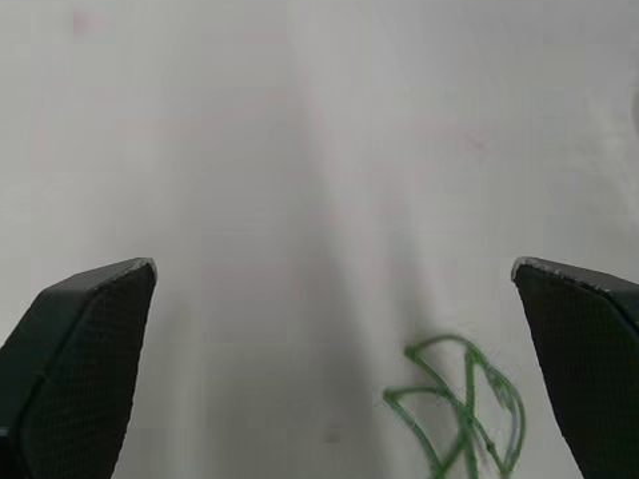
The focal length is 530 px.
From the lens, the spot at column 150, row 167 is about 160 millimetres away.
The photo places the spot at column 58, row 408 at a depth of 61 millimetres.
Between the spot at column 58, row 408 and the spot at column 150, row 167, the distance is 110 millimetres.
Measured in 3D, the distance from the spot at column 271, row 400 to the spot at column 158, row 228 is 61 millimetres.
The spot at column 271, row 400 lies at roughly 152 millimetres from the camera.
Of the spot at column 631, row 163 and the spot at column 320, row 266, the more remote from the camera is the spot at column 631, row 163.
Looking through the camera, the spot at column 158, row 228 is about 154 millimetres away.
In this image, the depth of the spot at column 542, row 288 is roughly 91 millimetres.
